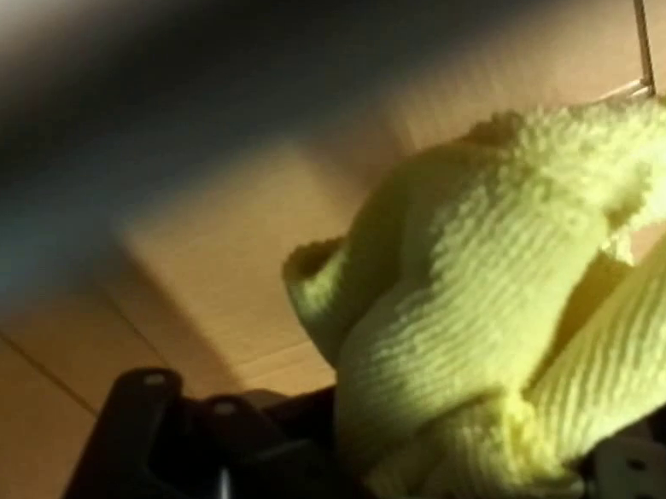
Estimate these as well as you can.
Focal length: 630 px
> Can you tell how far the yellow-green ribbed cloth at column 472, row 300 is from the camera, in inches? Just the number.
3.5
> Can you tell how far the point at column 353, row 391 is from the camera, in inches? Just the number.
3.9
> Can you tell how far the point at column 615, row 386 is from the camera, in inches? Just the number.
3.6
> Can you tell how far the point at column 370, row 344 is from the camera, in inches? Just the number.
3.8
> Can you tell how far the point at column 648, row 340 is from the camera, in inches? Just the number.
3.5
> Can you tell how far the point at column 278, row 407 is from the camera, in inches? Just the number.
4.6
